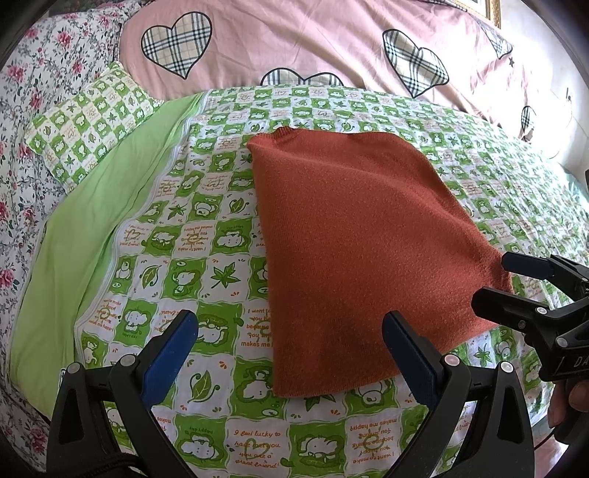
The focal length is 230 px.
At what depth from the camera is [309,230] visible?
16.6cm

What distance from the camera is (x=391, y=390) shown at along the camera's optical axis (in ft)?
0.424

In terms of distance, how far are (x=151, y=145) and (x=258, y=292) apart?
37.8cm

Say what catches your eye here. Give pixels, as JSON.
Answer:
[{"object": "pink quilt", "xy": [331, 44]}, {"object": "small green pillow", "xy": [92, 121]}]

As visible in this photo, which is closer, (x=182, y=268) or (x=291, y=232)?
(x=291, y=232)

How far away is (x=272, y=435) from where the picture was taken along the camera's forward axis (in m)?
0.112

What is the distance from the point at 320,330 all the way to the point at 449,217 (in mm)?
169

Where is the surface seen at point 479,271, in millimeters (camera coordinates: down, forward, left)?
(24, 159, -180)

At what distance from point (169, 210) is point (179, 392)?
20.7cm

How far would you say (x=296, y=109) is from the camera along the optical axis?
1.266 ft

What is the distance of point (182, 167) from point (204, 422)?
33.0 cm

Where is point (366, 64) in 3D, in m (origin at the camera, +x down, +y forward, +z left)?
(-0.440, 0.392, -0.184)

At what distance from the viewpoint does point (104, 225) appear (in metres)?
0.232

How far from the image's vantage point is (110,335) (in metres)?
0.148

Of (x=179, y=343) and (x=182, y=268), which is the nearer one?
(x=179, y=343)

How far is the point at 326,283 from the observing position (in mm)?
147

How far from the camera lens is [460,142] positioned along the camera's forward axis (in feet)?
1.124

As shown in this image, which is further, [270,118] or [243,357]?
[270,118]
